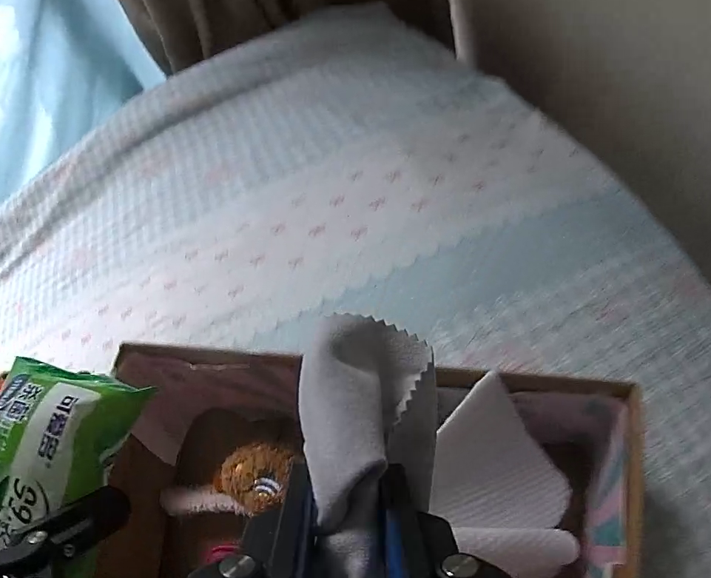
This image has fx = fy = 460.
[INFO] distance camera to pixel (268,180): 479mm
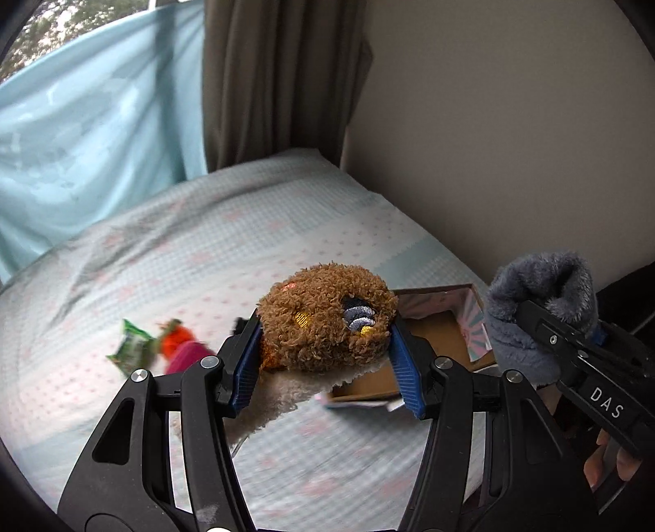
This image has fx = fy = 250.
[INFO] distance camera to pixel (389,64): 669mm
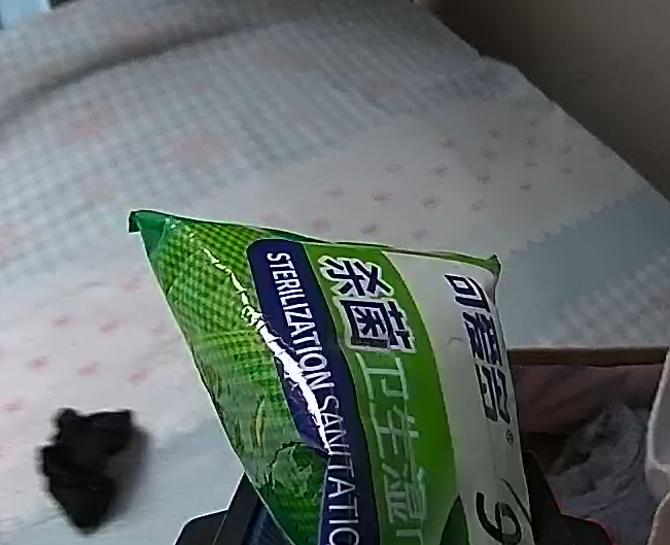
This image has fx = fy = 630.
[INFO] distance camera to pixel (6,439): 390mm
